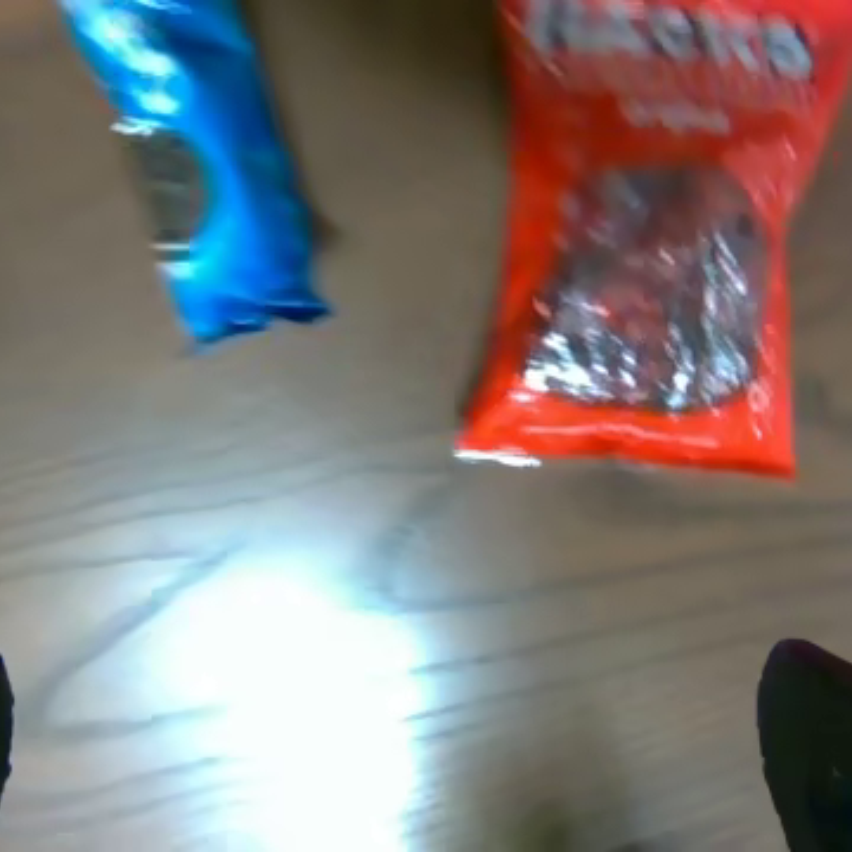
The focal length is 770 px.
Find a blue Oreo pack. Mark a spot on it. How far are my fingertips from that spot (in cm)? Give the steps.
Where the fingertips would meet: at (370, 704), depth ≈ 9.5 cm
Blue Oreo pack: at (171, 55), depth ≈ 20.7 cm
Forward = object depth - fingertip depth = 20.7 - 9.5 = 11.2 cm
Right of the fingertips ≈ -5.4 cm
Down from the fingertips ≈ -13.4 cm
Total distance = √(forward² + right² + down²) = √(11.2² + (-5.4)² + (-13.4)²) = 18.3 cm
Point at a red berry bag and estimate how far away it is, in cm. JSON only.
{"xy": [675, 95], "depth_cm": 22.4}
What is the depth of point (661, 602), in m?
0.284
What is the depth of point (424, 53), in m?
0.250
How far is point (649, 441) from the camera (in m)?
0.250
